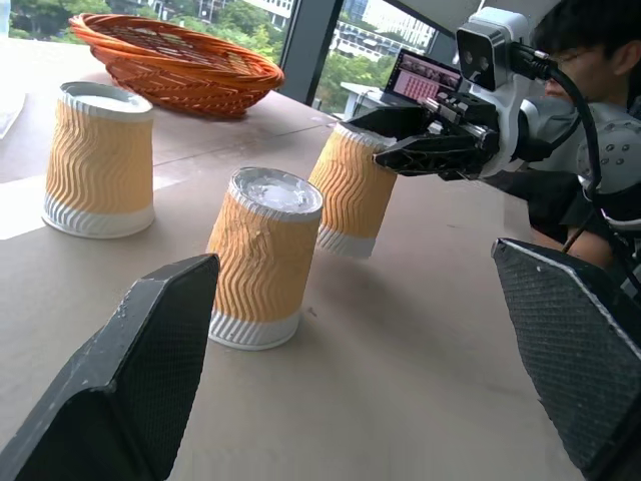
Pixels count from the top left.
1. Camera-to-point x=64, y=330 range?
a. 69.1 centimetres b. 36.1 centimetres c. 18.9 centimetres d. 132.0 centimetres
c.
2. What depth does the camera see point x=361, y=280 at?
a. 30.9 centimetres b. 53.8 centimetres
a.
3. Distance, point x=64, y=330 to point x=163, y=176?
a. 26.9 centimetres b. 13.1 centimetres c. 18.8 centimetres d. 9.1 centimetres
c.
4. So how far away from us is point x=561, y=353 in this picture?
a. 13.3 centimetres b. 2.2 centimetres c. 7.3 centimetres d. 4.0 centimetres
c.
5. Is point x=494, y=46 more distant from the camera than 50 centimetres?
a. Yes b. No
b.
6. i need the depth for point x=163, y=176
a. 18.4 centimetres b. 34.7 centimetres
b.
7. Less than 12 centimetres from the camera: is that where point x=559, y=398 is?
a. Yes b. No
a.
